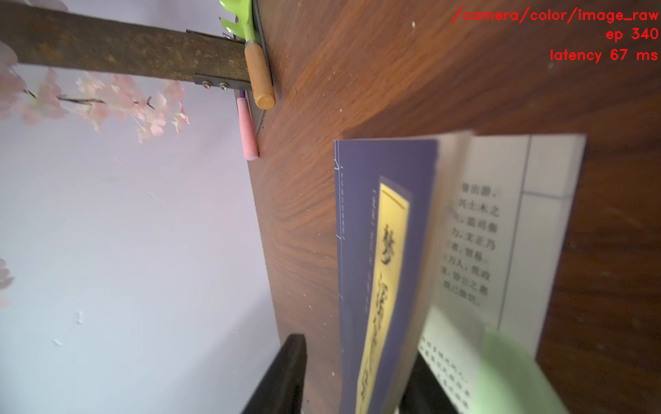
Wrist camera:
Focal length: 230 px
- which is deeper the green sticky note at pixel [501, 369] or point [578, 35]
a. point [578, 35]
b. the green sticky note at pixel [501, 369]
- b
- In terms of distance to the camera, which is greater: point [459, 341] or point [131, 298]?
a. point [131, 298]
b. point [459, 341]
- a
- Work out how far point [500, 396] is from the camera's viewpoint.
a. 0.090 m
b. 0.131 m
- a
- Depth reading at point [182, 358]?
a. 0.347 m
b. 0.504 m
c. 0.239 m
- b
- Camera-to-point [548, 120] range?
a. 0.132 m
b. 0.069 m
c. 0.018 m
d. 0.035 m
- b
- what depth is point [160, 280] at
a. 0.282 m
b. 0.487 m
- b
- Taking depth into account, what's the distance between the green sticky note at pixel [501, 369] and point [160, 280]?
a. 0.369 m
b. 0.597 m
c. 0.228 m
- b
